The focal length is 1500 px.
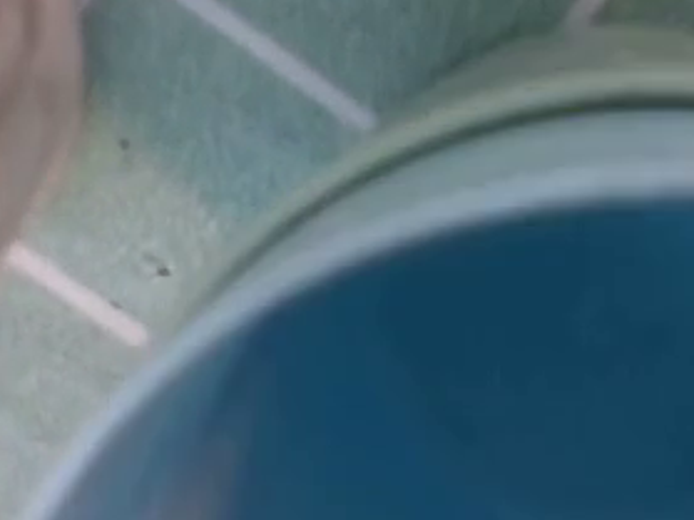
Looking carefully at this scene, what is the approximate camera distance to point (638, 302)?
169 millimetres

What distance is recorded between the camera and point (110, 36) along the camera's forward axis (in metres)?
0.176

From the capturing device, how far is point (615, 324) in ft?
0.560

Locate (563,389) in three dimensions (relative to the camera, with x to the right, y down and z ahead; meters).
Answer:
(0.025, 0.015, 0.173)

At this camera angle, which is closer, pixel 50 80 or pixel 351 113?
pixel 50 80

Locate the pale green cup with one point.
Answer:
[647,90]

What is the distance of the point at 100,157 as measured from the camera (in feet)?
0.593

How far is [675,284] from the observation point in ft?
0.550

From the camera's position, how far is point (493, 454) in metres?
0.174

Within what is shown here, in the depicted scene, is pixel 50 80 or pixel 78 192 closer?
pixel 50 80

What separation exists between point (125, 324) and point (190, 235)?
0.048ft

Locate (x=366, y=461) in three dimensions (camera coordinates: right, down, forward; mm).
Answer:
(2, 22, 161)

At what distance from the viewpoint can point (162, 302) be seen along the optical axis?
0.186 metres

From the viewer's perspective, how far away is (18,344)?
7.45 inches

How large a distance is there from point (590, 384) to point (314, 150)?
4.2cm

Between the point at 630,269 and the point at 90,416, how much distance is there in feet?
0.232
